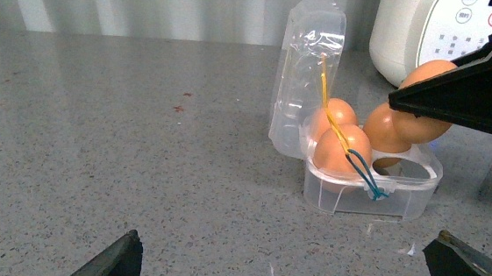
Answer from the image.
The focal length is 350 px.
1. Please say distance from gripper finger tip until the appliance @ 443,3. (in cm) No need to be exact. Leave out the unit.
42
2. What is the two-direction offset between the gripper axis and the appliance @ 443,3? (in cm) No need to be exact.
right: 21, up: 4
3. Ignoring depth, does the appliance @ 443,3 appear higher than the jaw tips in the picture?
yes
